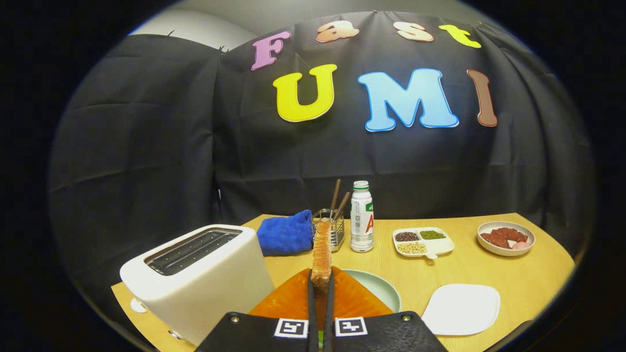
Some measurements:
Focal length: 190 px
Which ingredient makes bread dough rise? Yeast.
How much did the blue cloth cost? I can't tell from the image.
What depth would a depth sensor at the camera report for the pale green plate near (x=381, y=288)? Approx. 0.254 metres.
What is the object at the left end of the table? It's a white toaster.
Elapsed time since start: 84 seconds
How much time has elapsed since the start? 84 seconds.
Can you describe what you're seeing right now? I see a wooden table with kitchen items and dishes of food on it, in front of a black curtain with colourful letters, while my gripper holds a strip of something orange.
